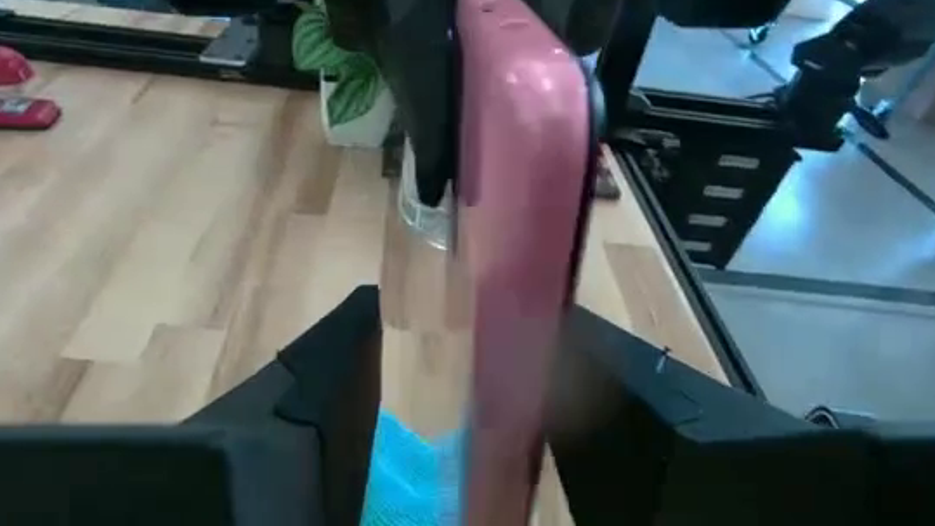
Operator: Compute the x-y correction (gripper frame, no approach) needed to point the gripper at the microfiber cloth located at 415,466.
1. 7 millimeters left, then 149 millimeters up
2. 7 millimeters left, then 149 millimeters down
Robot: 2
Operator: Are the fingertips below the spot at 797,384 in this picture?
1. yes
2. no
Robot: 2
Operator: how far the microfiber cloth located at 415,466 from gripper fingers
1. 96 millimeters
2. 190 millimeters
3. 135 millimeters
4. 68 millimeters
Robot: 2
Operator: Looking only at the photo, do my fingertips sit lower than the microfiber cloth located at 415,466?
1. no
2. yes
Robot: 1
